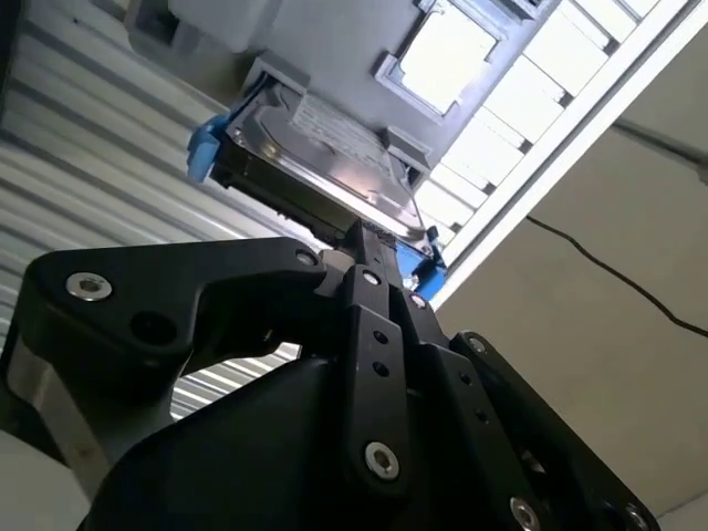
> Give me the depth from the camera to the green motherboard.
Not in frame
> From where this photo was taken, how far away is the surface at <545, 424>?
96 millimeters
